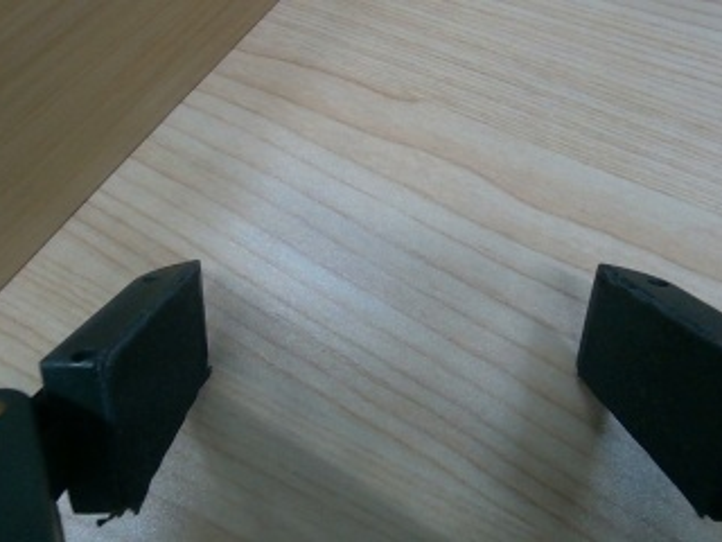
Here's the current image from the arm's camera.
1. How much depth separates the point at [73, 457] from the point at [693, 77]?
3 inches.
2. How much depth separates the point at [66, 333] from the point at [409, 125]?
1 inch.
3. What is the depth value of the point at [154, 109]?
5 inches.
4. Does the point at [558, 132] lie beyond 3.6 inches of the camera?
Yes.
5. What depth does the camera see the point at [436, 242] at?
5 inches.
